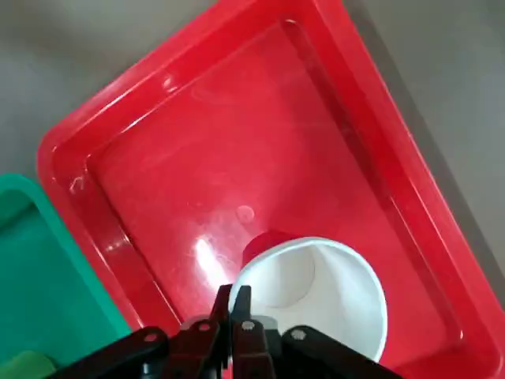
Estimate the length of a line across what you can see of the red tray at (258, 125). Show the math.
True size ≈ 25.7 cm
Edges: (124, 314), (421, 158)
Size in the image = √((421 − 124)² + (314 − 158)²) = 335 px
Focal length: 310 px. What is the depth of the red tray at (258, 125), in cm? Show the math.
Depth = focal length × true size ÷ size in the image = 310 × 25.7 ÷ 335 = 23.8 cm
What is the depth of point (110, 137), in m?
0.256
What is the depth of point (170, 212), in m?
0.263
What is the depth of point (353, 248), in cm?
24.0
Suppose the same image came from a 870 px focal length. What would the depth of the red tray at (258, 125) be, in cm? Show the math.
Depth = focal length × true size ÷ size in the image = 870 × 25.7 ÷ 335 = 66.7 cm
